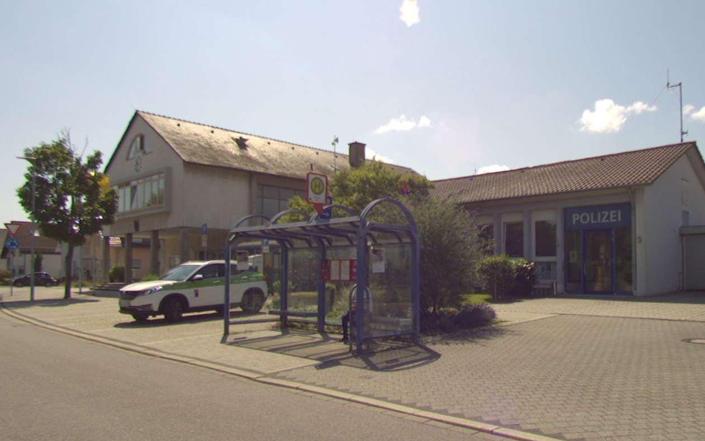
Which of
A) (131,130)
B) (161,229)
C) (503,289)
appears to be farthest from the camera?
(131,130)

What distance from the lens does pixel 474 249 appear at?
43.5 feet

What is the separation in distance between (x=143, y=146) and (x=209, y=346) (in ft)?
105

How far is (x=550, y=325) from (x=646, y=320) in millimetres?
2384

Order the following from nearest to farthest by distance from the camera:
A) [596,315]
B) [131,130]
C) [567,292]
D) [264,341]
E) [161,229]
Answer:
1. [264,341]
2. [596,315]
3. [567,292]
4. [161,229]
5. [131,130]

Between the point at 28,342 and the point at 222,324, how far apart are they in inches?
164

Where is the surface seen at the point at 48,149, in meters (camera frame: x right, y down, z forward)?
(-14.61, -3.31, 29.18)

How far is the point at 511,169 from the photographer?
29.2 m

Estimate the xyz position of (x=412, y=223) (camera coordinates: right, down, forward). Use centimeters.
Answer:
(139, 8, 1256)

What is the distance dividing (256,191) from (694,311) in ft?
88.7

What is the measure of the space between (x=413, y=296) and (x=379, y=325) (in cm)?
157

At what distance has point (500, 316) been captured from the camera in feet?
44.9

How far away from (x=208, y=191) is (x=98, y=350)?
23.9 meters

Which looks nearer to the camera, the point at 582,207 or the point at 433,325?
the point at 433,325

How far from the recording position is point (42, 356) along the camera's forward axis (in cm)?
1001

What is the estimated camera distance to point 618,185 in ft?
64.7

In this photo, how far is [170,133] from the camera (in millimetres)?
36103

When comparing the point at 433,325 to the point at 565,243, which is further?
the point at 565,243

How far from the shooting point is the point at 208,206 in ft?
111

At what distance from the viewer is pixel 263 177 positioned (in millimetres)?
36764

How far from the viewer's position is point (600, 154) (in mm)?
25853

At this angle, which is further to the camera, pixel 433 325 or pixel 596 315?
pixel 596 315

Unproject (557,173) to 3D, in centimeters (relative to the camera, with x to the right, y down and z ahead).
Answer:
(937, -211, 2475)
